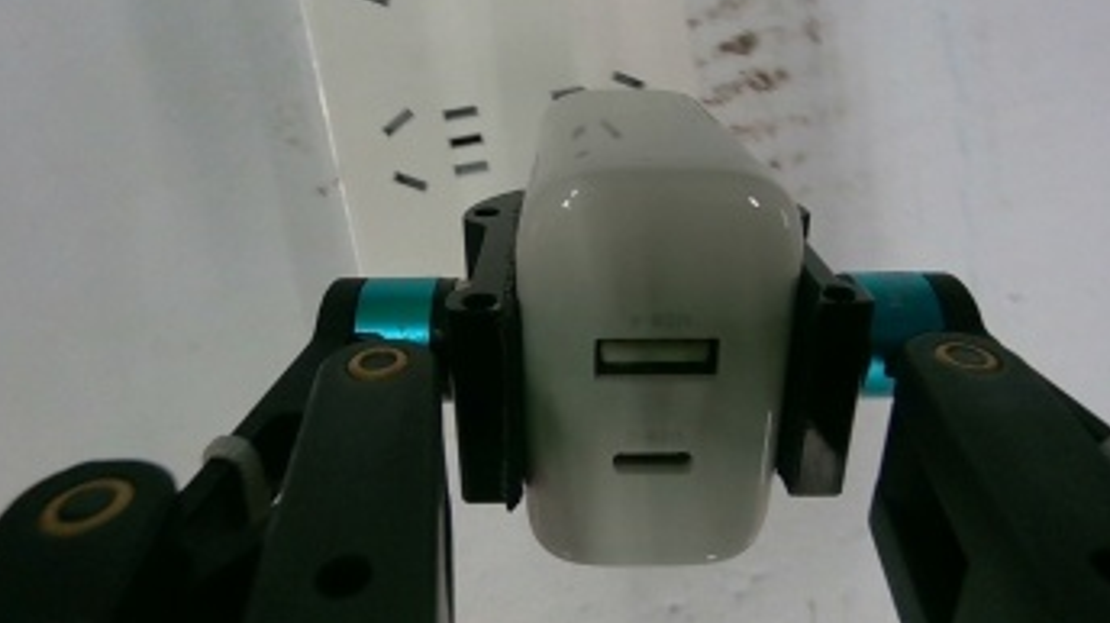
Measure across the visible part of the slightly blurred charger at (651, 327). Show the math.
Actual size ≈ 3.2 cm
Opposite edges: (524, 327), (788, 327)
Apparent size = 788 - 524 = 264 px
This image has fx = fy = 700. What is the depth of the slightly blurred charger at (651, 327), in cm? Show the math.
Depth = focal length * actual size / apparent size = 700 * 3.2 / 264 = 8.5 cm
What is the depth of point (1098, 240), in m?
0.21
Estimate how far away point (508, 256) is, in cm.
9.2
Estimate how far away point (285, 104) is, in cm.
18.5
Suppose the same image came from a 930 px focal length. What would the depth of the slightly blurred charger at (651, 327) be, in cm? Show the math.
Depth = focal length * actual size / apparent size = 930 * 3.2 / 264 = 11.3 cm
